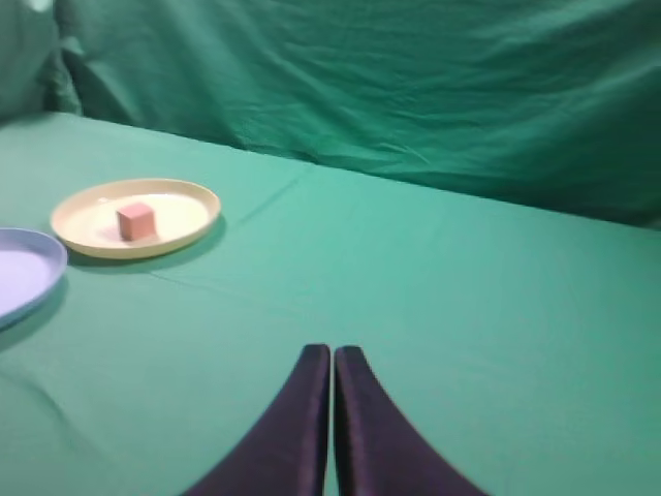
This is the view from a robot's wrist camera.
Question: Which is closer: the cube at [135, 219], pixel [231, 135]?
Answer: cube at [135, 219]

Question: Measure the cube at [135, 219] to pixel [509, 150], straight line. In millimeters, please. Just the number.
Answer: 486

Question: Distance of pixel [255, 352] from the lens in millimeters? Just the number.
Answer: 426

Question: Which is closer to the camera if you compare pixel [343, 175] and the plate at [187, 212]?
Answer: plate at [187, 212]

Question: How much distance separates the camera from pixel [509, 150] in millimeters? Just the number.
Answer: 693

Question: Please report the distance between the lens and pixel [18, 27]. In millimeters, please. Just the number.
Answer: 871

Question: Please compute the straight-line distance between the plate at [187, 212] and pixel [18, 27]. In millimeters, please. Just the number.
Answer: 537

